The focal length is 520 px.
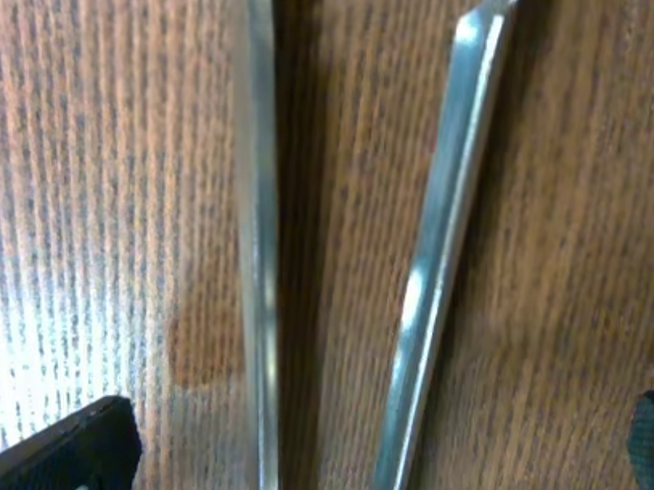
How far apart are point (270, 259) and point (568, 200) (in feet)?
0.179

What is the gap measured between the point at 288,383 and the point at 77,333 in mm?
42

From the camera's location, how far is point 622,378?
3.95 inches

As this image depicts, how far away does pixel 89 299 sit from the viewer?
0.104 metres

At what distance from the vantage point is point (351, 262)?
0.096 metres

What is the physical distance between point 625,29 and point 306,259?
6.6cm

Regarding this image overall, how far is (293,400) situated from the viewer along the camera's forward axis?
10.9 cm

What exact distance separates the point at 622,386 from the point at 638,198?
0.132 ft

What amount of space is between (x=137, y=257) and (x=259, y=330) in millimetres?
26

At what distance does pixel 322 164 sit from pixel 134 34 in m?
0.036

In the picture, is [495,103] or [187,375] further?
[187,375]

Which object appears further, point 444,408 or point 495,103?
point 444,408

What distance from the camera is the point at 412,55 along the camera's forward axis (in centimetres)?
8.3

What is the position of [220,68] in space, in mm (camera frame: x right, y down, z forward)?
(-17, -29, 86)

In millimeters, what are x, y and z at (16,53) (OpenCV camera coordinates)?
(-49, -31, 89)

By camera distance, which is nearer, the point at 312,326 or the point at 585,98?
the point at 585,98

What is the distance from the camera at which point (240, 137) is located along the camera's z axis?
9.0 cm

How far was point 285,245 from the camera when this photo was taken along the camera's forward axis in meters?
0.096

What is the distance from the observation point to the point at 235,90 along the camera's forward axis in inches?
3.44

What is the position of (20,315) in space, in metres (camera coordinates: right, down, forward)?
(-0.058, 0.013, 0.107)

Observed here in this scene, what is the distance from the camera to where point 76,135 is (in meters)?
0.093
